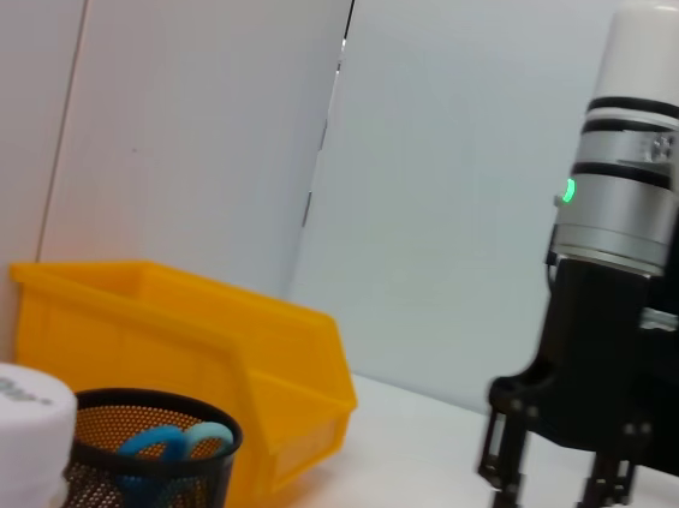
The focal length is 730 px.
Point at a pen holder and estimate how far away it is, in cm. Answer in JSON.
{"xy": [133, 478], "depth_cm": 28.9}
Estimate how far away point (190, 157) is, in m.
0.655
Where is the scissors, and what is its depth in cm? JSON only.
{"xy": [168, 447], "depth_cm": 30.0}
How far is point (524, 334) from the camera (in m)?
0.828
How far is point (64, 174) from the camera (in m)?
0.523
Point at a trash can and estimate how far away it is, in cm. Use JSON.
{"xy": [182, 348], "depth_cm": 45.7}
